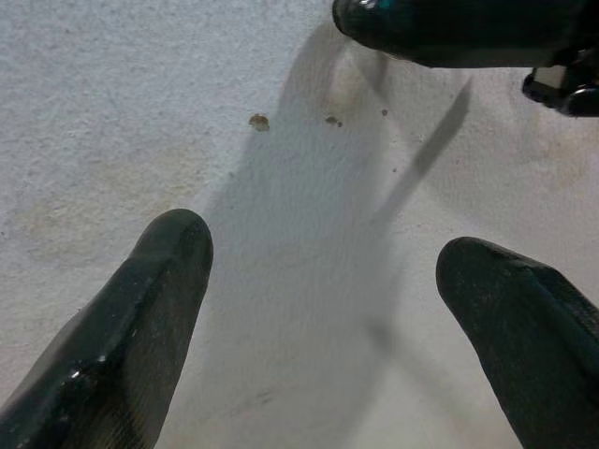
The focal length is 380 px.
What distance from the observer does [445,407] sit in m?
0.356

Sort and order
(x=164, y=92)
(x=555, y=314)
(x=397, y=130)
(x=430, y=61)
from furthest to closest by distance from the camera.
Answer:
1. (x=397, y=130)
2. (x=164, y=92)
3. (x=430, y=61)
4. (x=555, y=314)

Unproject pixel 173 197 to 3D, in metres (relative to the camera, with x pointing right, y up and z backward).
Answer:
(-0.053, 0.011, -0.156)

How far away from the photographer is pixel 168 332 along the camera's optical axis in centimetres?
7.2

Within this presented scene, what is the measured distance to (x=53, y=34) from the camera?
11.4 centimetres

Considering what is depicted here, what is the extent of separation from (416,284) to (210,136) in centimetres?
17.0

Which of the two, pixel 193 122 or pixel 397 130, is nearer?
pixel 193 122

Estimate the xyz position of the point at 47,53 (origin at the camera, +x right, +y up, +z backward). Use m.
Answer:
(-0.078, 0.052, -0.116)

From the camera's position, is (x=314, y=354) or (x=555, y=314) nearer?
(x=555, y=314)

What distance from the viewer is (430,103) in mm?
186

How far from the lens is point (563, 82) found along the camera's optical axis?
0.130 metres

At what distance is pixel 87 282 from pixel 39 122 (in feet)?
0.219

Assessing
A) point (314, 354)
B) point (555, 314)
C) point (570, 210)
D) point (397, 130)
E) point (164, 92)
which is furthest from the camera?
point (570, 210)

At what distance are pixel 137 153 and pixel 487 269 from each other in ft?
0.404

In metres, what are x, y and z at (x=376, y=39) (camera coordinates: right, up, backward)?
(0.021, 0.052, -0.105)

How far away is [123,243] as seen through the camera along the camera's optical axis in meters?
0.156

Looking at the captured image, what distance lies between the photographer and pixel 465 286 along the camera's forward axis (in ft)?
0.305

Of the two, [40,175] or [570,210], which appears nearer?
[40,175]

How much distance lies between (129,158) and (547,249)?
303 mm

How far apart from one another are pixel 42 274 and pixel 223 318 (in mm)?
84

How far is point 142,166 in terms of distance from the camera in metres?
0.144

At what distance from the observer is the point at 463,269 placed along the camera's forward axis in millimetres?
95

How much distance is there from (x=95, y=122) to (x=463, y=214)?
0.669ft
